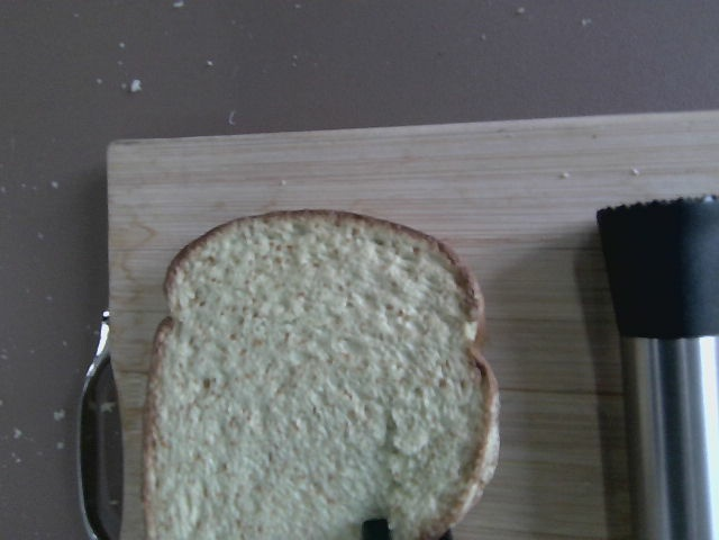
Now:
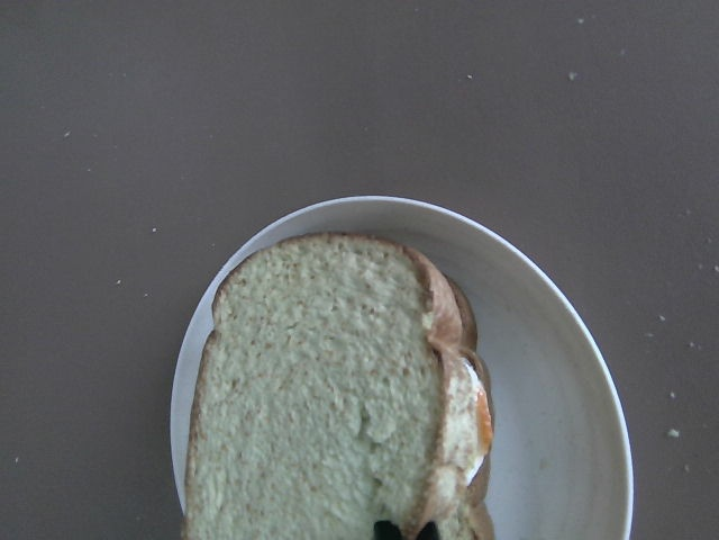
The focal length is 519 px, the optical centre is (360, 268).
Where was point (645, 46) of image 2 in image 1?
out of view
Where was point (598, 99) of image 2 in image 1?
out of view
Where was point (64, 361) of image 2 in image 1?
out of view
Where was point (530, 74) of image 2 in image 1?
out of view
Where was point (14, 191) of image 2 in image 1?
out of view
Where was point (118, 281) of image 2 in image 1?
out of view
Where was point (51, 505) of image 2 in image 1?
out of view
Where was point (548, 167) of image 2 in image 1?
out of view
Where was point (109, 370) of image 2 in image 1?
out of view
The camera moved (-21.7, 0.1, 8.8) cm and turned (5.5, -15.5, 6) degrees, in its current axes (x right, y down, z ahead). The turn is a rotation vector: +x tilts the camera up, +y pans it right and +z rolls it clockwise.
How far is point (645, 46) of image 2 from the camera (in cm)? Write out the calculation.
Same point in image 1: out of view, so can't triangulate
Depth by eye ≈ 18.8 cm
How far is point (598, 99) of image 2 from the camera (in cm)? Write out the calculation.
Same point in image 1: out of view, so can't triangulate
Depth by eye ≈ 19.4 cm
